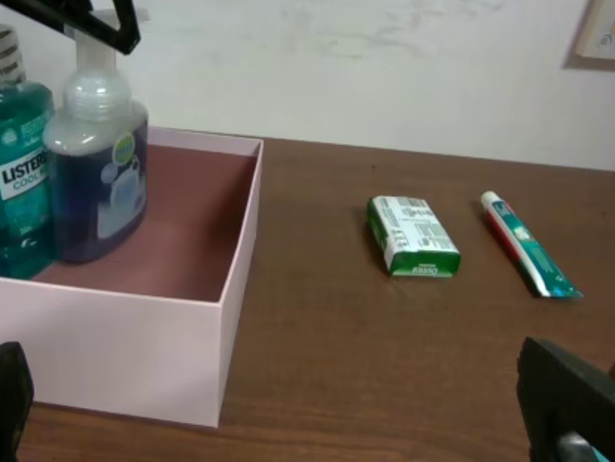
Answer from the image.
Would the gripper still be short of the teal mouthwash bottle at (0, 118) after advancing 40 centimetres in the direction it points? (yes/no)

no

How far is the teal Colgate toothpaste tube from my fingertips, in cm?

37.9

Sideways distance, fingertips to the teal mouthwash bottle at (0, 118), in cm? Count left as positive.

16.1

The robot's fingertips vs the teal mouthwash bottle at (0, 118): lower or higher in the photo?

lower

